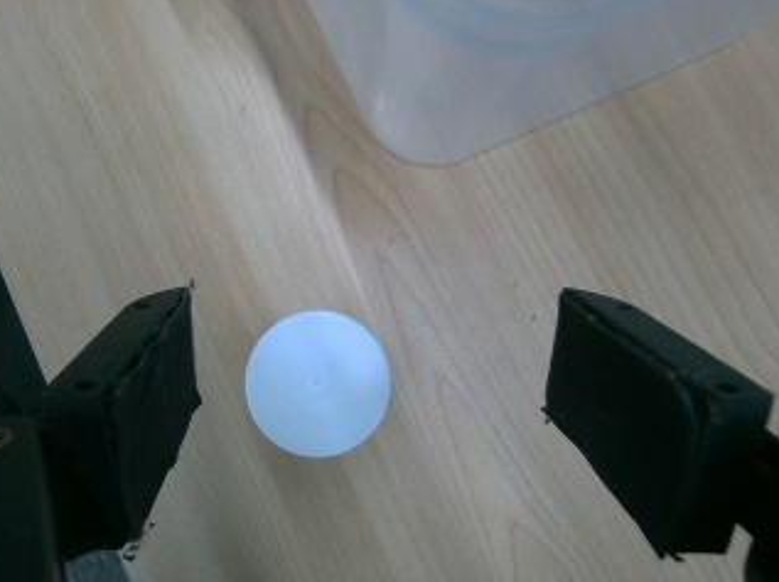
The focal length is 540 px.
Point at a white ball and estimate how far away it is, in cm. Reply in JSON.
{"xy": [318, 364], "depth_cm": 14.8}
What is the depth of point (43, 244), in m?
0.203
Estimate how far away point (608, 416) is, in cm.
8.4
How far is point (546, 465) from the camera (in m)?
0.196
